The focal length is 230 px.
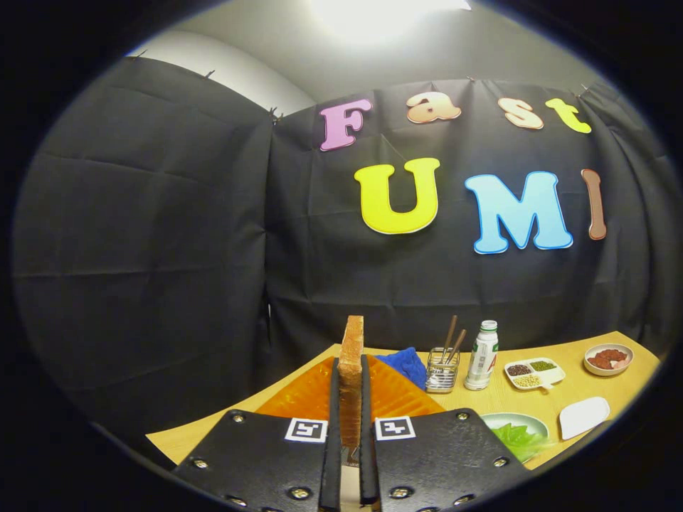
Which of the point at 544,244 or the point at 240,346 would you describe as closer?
the point at 544,244

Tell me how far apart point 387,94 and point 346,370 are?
3.714 feet

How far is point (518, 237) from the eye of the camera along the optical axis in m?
0.55

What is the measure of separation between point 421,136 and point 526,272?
2.102 ft

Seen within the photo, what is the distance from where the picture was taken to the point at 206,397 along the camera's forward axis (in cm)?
61.5

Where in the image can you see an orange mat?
(310,395)

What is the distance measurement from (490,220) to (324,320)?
27.32 inches

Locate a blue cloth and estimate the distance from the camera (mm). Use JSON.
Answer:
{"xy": [406, 363], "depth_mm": 481}

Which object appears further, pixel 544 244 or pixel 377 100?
pixel 377 100

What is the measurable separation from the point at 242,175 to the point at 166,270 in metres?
0.54

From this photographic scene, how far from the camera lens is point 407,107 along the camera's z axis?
28.84 inches

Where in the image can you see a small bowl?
(609,358)

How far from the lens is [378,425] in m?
0.06

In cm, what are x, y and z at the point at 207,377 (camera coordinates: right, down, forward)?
(-51.6, 51.7, 65.2)

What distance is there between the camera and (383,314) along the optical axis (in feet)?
2.42

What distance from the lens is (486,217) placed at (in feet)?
1.97

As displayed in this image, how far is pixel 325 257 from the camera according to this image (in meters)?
0.84

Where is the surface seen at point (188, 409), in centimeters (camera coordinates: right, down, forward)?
(-59.3, 64.8, 53.2)

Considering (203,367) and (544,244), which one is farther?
(203,367)

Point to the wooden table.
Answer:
[574, 398]

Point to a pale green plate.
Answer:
(516, 420)

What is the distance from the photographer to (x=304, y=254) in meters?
0.88

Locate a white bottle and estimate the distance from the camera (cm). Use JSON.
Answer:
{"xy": [483, 355], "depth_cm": 37.6}
